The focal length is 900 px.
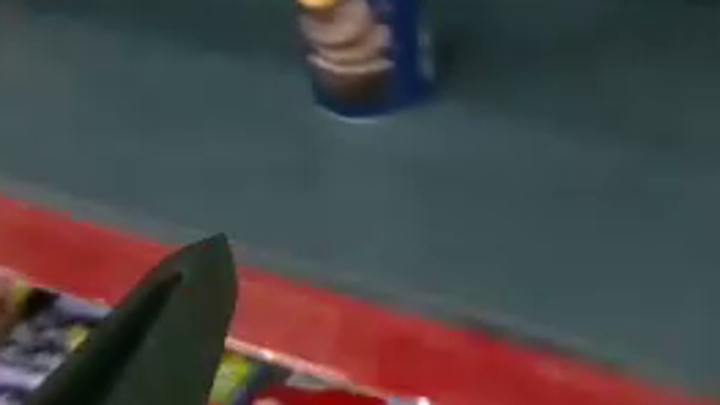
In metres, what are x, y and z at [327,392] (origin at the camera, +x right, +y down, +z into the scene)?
(-0.026, 0.172, 0.814)

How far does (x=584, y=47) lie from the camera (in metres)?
0.515

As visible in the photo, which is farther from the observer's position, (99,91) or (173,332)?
(99,91)

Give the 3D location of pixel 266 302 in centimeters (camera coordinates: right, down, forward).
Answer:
(-3.9, 4.5, 41.1)

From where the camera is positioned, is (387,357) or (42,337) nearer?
(387,357)

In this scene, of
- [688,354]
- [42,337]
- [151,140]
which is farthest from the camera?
[42,337]

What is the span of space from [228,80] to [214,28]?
6.1 cm

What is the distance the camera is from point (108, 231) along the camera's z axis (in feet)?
1.477

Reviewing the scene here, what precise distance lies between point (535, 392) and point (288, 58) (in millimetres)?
273

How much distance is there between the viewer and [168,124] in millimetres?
514

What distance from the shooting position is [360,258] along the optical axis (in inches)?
15.88

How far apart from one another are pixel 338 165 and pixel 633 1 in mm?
222

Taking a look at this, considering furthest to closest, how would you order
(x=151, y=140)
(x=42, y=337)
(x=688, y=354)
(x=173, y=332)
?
(x=42, y=337)
(x=151, y=140)
(x=688, y=354)
(x=173, y=332)

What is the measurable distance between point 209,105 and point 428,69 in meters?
0.123

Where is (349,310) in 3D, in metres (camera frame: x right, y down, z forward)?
(-0.003, 0.047, 0.391)

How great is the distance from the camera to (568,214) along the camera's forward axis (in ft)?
1.344

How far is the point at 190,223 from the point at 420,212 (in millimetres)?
107

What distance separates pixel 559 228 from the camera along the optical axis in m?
0.404

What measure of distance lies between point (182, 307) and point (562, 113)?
0.382m

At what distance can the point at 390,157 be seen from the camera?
46.0cm

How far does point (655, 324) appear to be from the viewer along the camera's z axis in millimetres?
352

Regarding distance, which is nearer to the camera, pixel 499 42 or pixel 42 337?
pixel 499 42

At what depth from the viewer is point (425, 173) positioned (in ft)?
1.462
